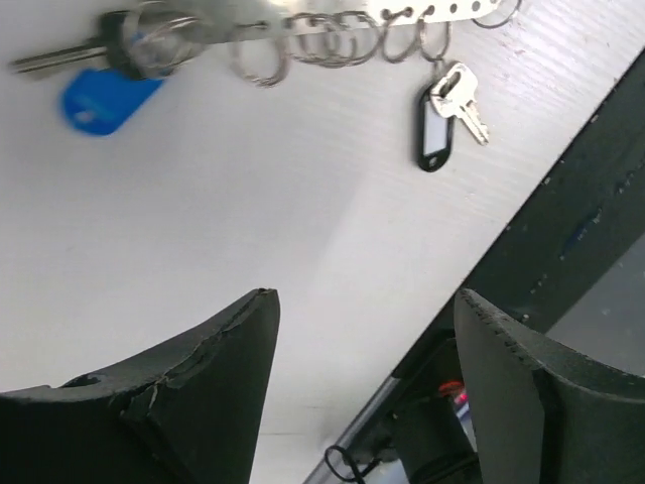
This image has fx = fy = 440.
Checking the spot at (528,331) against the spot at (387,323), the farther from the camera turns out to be the spot at (387,323).
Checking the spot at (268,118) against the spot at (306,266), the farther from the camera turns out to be the spot at (306,266).
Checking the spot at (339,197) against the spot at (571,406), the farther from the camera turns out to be the spot at (339,197).
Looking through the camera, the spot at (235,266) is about 255 mm away.
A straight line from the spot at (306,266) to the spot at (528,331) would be 178 mm long.
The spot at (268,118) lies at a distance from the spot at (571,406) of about 176 mm.
